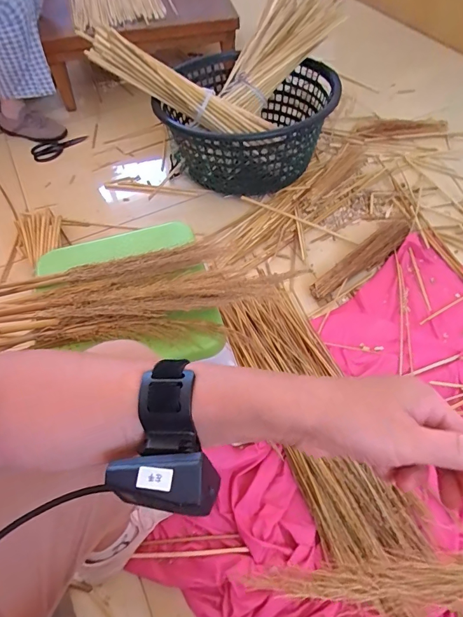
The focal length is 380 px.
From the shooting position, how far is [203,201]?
1.13 meters

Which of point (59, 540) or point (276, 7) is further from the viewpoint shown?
point (276, 7)

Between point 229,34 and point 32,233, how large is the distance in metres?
0.95

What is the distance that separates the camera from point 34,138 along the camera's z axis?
1.34m

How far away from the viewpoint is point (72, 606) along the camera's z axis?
59.3 cm

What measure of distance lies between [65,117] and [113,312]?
4.483 feet

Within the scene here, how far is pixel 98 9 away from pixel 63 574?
6.230 ft

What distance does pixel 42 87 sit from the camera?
1.27m

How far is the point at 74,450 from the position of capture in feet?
0.88

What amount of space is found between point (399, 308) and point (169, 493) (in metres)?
0.76

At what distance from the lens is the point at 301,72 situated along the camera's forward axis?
113.9 centimetres

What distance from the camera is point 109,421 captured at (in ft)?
0.84

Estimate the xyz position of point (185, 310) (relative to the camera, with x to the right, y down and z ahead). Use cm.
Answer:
(-5.7, 0.2, 47.1)

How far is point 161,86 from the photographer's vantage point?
3.354 ft

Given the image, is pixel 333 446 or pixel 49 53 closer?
pixel 333 446

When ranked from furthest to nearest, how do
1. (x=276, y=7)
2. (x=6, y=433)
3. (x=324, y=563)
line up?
1. (x=276, y=7)
2. (x=324, y=563)
3. (x=6, y=433)

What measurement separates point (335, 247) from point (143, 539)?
0.78 m

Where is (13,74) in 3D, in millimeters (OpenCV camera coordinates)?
(-697, -748, 1219)

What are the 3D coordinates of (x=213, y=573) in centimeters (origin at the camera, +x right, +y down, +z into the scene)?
(-2.8, 41.3, 59.4)

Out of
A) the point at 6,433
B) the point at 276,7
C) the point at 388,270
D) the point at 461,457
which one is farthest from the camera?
the point at 276,7

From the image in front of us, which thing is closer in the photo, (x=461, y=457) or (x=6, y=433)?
(x=461, y=457)

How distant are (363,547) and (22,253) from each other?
1058 mm

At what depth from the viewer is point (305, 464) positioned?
65.6 centimetres
